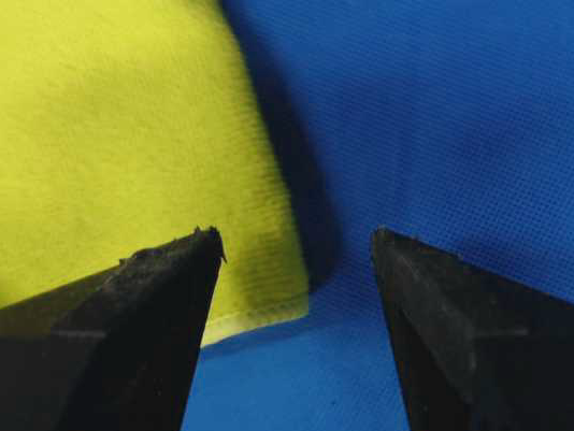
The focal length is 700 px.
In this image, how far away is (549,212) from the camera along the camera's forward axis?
200 millimetres

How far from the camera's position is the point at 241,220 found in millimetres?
190

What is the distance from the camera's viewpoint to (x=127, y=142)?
0.656ft

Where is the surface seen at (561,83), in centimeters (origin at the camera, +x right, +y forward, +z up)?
(8.1, 20.4, 3.9)

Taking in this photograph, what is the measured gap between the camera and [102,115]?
0.20 meters

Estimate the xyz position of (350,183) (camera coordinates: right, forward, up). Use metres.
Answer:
(0.019, 0.209, 0.010)

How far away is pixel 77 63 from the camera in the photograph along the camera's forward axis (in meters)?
0.21

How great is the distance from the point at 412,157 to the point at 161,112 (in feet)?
0.24

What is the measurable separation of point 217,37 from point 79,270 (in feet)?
0.26

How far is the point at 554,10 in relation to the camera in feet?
0.67

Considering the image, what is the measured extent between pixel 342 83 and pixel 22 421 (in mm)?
164

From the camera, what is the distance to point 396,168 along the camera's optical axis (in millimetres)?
207

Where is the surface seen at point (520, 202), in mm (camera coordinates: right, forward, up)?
(68, 201, 4)

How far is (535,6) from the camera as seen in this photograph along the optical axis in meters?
0.20

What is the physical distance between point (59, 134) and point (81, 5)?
0.04m

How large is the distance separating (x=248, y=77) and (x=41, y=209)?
71mm

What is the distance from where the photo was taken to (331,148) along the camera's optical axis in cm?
21.1
